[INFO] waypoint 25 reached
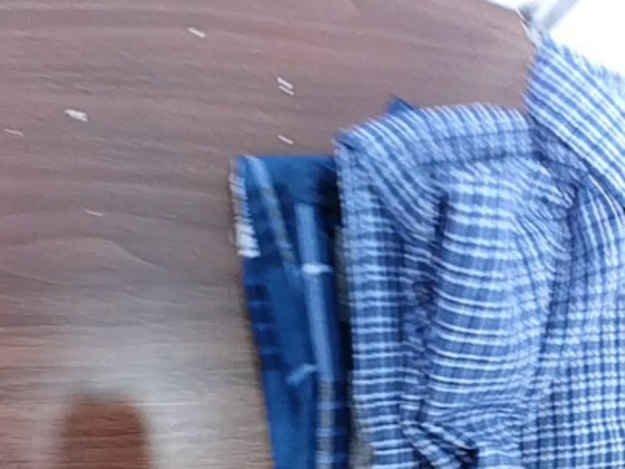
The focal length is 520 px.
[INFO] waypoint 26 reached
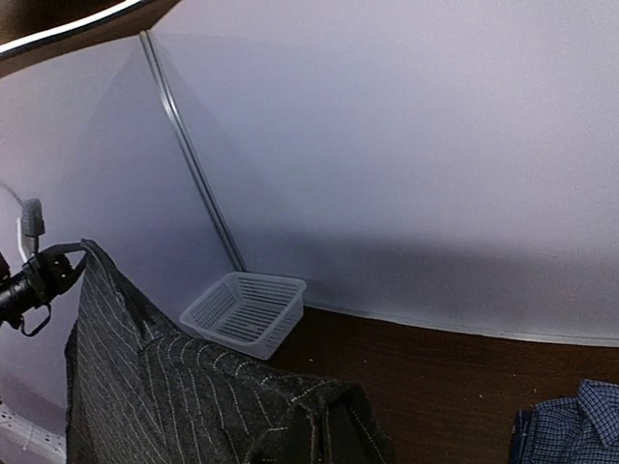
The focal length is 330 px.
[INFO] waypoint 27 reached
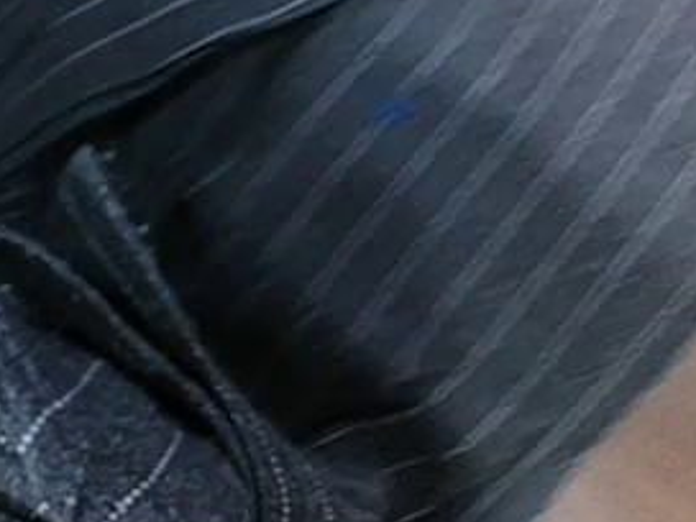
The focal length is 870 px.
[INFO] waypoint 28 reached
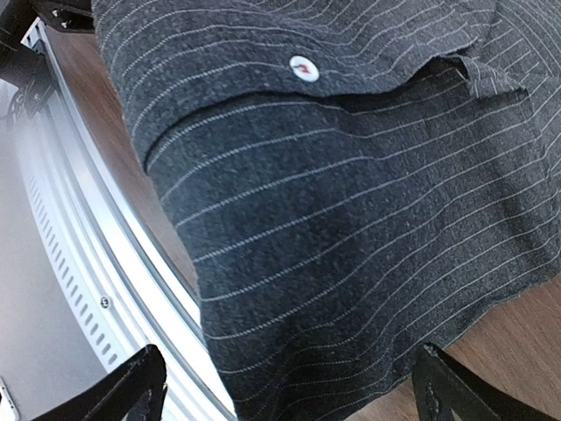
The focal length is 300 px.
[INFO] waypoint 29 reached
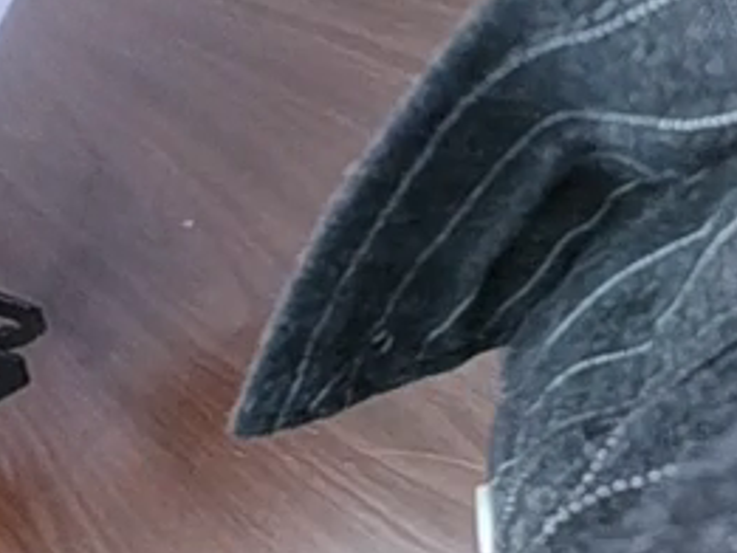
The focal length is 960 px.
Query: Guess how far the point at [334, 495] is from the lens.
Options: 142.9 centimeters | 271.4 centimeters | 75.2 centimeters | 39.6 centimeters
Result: 39.6 centimeters
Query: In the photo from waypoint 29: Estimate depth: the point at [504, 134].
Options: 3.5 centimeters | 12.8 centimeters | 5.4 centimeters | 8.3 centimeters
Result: 12.8 centimeters
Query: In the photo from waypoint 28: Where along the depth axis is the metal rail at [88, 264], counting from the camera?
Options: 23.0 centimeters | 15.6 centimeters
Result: 23.0 centimeters
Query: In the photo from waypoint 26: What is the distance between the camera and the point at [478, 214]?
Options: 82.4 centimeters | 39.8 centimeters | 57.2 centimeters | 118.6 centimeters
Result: 57.2 centimeters
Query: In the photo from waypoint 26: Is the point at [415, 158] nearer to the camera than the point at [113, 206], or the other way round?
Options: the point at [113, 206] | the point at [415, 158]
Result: the point at [415, 158]
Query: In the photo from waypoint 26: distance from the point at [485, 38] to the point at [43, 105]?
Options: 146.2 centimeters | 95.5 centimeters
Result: 95.5 centimeters
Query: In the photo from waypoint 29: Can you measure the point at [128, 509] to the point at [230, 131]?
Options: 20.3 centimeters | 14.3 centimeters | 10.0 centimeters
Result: 20.3 centimeters
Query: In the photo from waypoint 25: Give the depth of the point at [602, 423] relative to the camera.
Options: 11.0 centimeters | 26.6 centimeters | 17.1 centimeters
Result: 17.1 centimeters
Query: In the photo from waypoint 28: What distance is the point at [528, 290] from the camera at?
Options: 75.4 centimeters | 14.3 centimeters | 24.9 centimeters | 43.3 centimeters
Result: 14.3 centimeters
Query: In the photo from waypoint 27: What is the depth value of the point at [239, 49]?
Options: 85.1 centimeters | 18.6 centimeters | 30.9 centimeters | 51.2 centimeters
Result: 18.6 centimeters
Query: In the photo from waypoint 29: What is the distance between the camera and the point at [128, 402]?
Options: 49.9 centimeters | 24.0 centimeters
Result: 49.9 centimeters
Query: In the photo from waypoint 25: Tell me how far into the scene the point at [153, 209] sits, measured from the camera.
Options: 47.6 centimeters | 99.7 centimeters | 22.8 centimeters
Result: 22.8 centimeters
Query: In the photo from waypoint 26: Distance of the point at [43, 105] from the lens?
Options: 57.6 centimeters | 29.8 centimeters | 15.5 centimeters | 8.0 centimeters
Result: 57.6 centimeters
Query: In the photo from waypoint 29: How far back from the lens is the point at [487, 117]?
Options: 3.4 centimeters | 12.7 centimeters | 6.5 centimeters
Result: 12.7 centimeters
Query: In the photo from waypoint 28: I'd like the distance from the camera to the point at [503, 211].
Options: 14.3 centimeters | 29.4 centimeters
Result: 14.3 centimeters
